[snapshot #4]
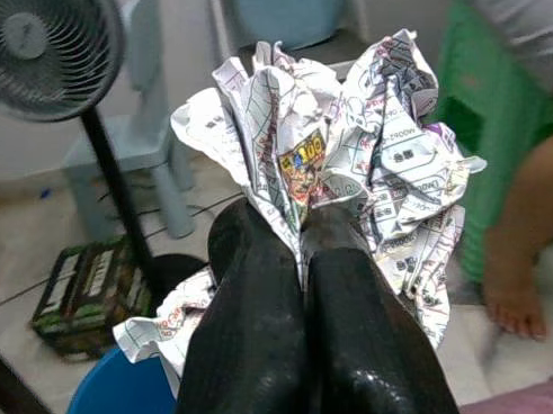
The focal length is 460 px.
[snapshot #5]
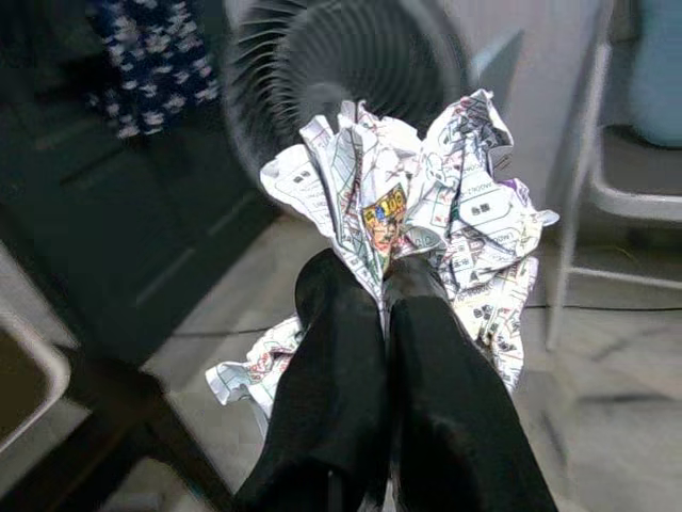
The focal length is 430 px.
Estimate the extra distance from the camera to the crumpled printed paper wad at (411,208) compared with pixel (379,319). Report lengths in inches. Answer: about 1.0 in
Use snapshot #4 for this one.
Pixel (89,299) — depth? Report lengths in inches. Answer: about 36.0 in
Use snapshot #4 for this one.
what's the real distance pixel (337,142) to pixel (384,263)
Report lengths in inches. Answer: about 1.2 in
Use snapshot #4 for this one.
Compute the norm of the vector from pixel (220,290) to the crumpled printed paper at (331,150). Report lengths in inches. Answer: about 1.8 in
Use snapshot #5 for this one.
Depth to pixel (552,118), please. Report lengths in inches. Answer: about 39.6 in
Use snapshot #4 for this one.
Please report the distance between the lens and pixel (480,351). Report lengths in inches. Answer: about 34.7 in
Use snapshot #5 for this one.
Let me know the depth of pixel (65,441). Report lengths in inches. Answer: about 18.3 in
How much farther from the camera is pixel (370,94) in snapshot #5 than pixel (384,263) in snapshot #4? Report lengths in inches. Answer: 11.7 in
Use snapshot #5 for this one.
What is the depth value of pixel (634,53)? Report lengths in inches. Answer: about 31.4 in
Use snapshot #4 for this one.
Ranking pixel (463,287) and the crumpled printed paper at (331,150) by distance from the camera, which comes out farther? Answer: pixel (463,287)
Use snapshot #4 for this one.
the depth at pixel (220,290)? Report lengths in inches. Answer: about 2.7 in
